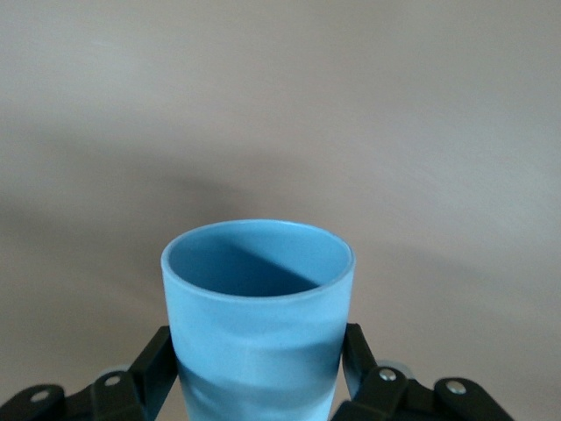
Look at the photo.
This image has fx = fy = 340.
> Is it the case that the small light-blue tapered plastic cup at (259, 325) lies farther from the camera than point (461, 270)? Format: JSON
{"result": false}
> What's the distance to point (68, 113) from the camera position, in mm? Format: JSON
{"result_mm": 335}
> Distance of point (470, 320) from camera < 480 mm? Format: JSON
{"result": true}
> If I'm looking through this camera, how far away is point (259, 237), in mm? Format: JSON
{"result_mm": 171}
